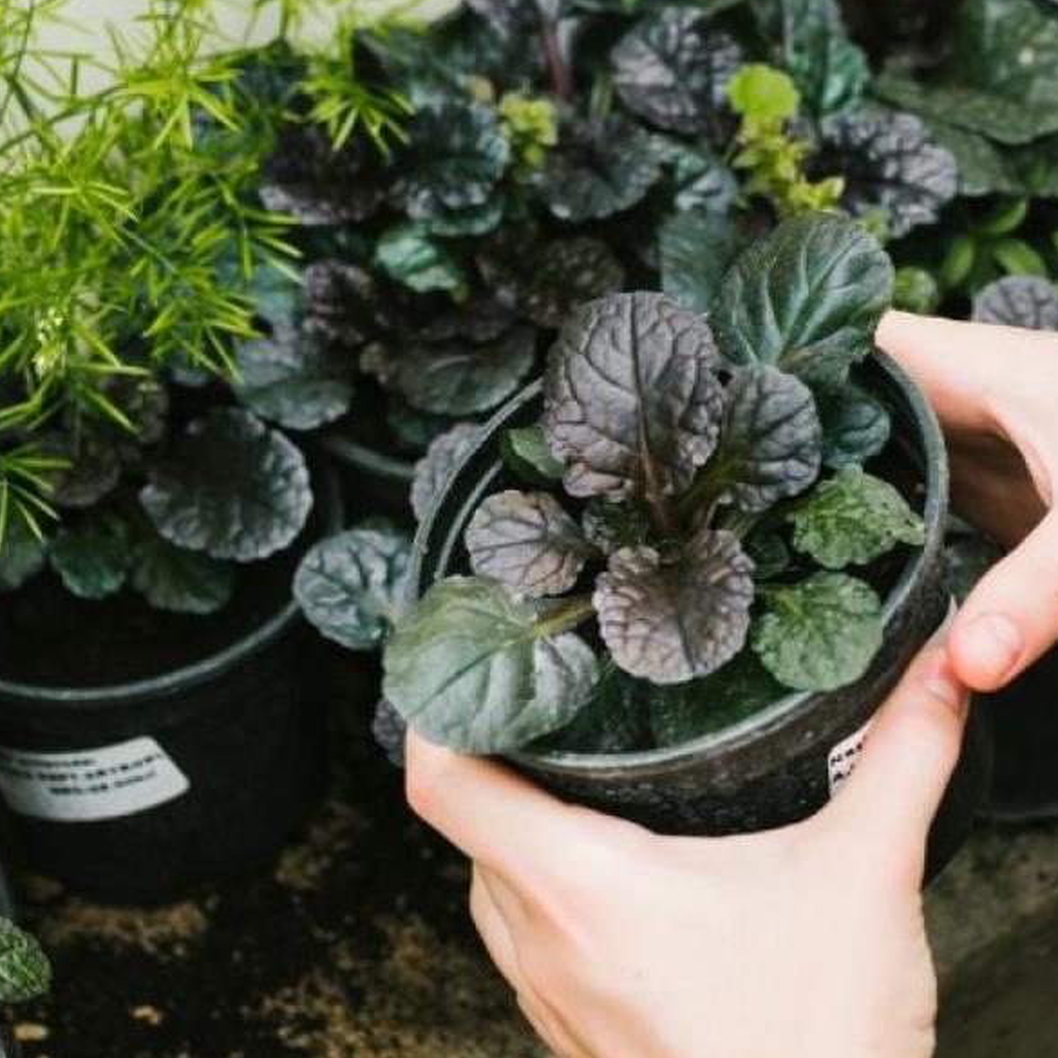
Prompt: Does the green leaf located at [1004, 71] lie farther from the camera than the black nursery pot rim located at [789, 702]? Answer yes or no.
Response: yes

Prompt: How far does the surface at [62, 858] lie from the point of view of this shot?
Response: 102.8 cm, roughly.

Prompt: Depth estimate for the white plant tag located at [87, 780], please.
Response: I'd say 98.5 cm.

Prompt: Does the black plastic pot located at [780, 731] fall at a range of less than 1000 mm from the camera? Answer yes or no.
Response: yes

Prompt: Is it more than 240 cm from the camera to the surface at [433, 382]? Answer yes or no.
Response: no

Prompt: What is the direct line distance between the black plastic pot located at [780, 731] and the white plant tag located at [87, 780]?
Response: Around 31.4 cm, point to point.

